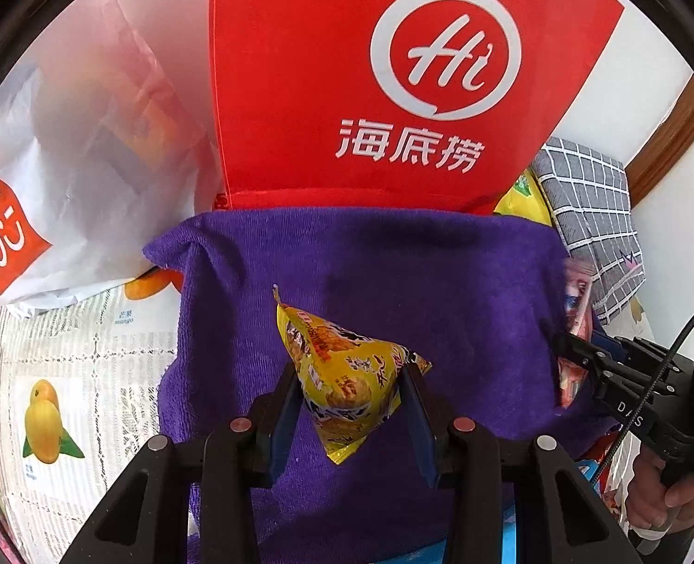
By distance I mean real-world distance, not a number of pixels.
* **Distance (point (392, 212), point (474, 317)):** 0.099 m
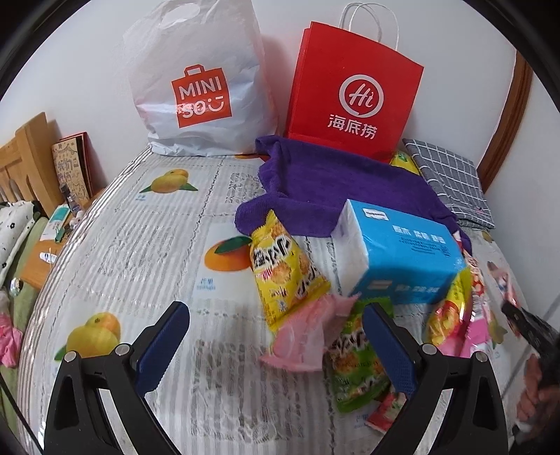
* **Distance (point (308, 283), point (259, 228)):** 0.059 m
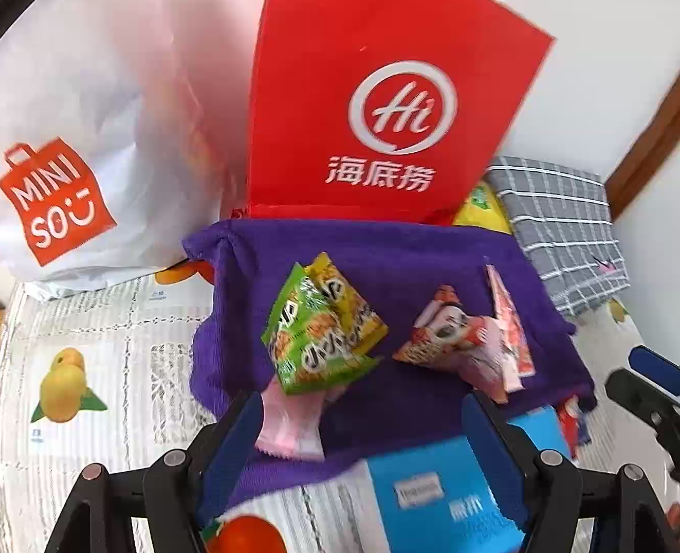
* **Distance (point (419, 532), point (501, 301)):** 0.225 m
